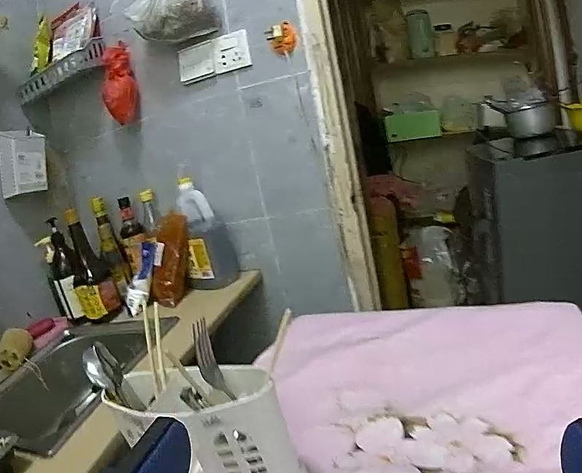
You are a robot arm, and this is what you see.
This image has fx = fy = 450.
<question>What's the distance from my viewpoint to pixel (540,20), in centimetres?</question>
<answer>166.2 centimetres</answer>
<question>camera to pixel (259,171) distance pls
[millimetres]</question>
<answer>995 millimetres</answer>
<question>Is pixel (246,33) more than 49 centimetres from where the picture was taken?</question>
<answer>yes</answer>
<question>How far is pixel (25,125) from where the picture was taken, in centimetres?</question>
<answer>103.0 centimetres</answer>
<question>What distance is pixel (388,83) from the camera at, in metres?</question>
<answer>2.107 metres</answer>
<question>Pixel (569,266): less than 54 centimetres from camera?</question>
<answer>no</answer>
